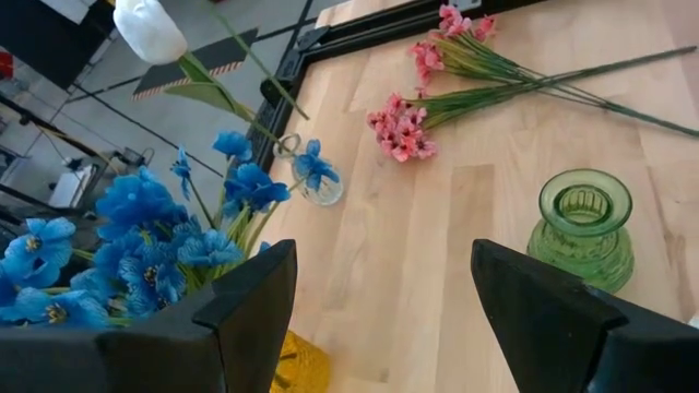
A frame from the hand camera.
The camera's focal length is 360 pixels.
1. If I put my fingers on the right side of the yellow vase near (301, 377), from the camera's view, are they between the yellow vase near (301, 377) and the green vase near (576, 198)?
yes
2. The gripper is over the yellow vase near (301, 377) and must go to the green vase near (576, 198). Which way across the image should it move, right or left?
right
